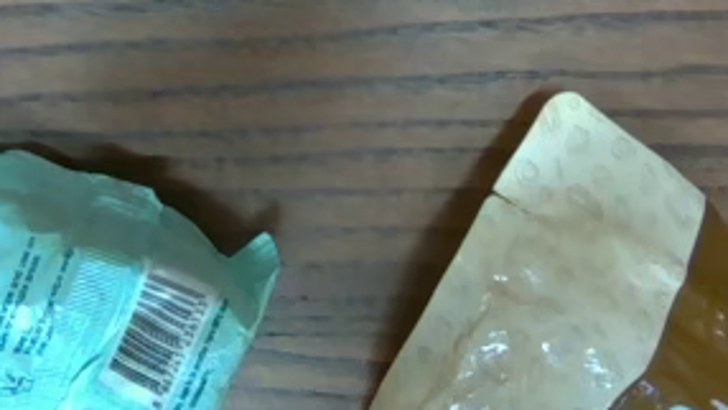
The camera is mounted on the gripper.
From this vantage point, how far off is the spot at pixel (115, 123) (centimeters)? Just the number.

17.7

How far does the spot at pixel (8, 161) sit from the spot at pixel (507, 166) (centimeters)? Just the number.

10.3

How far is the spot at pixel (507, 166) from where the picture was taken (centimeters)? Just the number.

16.9

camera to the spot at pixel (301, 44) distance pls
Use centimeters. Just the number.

17.6

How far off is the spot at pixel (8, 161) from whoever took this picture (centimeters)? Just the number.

16.7

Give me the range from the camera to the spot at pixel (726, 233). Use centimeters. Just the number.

18.9

